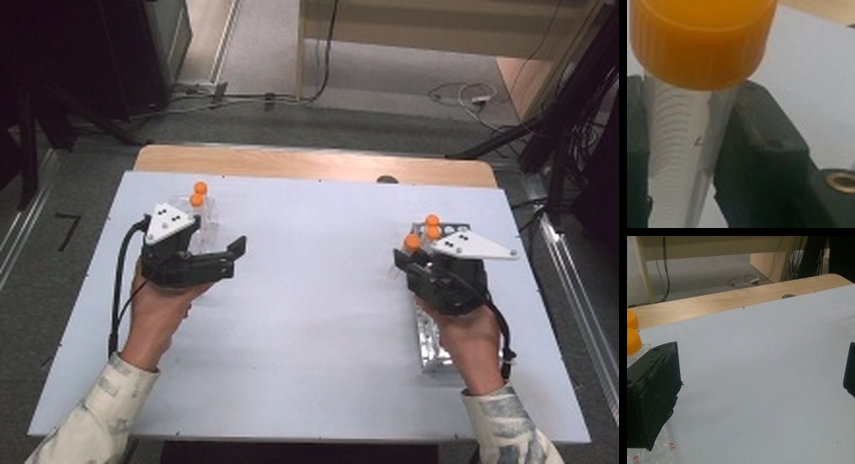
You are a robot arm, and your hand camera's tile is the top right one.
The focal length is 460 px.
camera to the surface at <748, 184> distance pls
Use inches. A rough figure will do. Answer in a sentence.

In this image, the depth of the surface at <748, 184> is roughly 3 inches.

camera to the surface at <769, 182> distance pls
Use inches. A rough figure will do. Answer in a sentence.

In this image, the depth of the surface at <769, 182> is roughly 3 inches.

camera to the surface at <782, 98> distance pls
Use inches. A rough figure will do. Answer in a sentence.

In this image, the depth of the surface at <782, 98> is roughly 13 inches.

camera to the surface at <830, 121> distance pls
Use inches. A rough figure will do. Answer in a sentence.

In this image, the depth of the surface at <830, 121> is roughly 13 inches.

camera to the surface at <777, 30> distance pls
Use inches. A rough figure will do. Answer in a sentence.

In this image, the depth of the surface at <777, 30> is roughly 15 inches.

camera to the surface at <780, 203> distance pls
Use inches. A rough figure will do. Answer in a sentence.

In this image, the depth of the surface at <780, 203> is roughly 3 inches.

